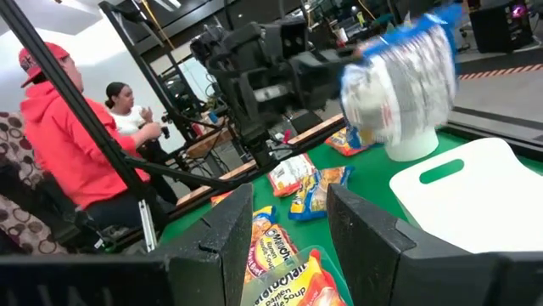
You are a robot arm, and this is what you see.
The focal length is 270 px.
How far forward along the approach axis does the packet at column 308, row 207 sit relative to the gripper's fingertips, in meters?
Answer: 0.331
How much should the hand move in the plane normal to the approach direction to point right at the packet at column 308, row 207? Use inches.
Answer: right by 2.3 / down by 8.5
